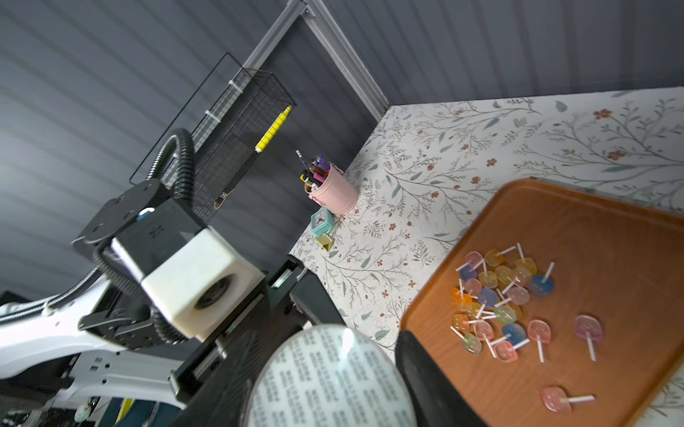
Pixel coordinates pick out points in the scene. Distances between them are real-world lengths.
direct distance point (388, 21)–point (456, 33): 6.1 inches.
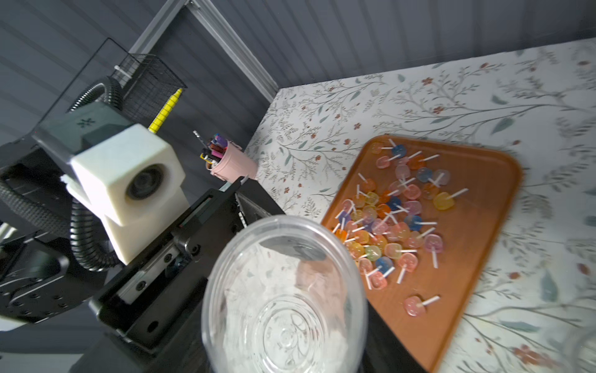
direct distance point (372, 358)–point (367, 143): 15.3 inches.
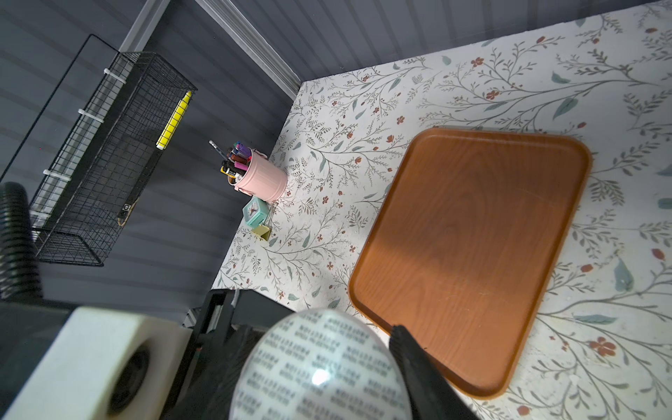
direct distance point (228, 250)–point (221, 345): 23.7 inches.
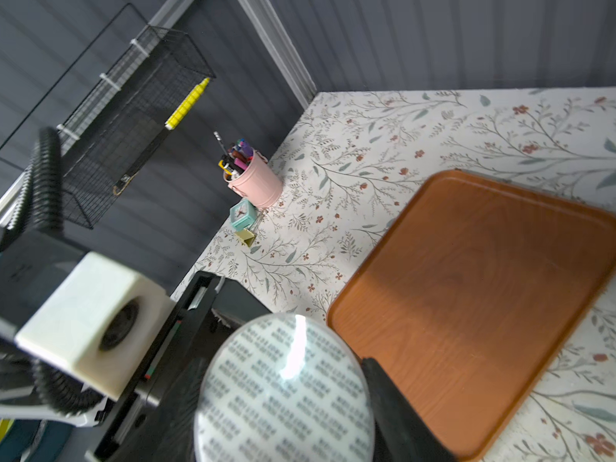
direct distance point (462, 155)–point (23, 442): 44.0 inches.
